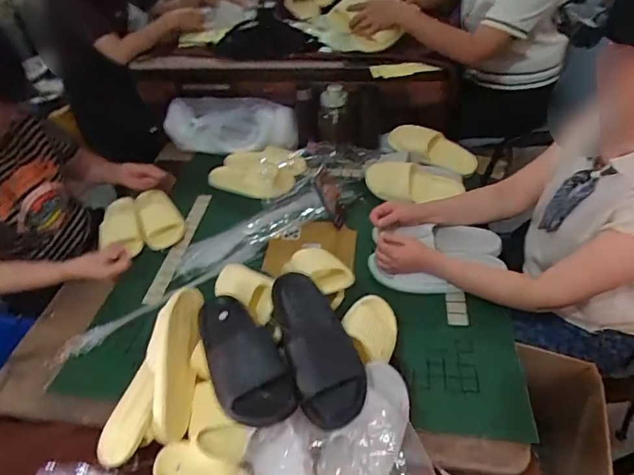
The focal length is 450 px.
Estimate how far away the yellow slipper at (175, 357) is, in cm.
75.5
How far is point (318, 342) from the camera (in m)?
0.677
